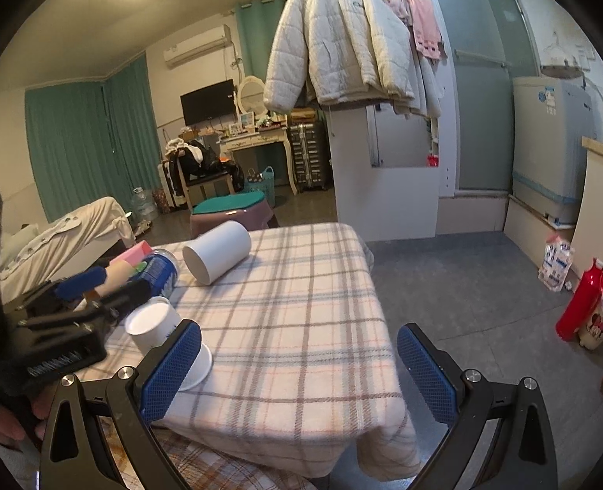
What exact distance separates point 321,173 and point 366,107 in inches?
52.11

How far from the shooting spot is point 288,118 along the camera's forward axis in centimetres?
228.0

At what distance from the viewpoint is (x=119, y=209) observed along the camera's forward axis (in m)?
1.486

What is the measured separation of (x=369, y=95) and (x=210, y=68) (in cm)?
244.6

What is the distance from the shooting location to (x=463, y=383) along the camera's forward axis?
5.8 cm

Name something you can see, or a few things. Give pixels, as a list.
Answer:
- red bottle [581, 300]

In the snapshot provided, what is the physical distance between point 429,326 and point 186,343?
36.98 inches

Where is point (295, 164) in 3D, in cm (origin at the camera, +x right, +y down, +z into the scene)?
(-6.5, -81.6, 235.7)

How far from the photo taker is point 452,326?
0.770 metres

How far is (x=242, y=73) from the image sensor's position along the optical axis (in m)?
2.227

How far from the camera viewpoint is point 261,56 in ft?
6.923

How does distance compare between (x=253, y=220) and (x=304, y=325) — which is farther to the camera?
(x=253, y=220)

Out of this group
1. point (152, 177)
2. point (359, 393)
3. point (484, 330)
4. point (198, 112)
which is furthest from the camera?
point (152, 177)

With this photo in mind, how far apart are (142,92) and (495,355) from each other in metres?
4.360

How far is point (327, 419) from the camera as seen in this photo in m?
0.159

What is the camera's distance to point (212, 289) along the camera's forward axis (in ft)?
1.146

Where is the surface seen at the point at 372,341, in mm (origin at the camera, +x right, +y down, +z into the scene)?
(73, 98, 224)
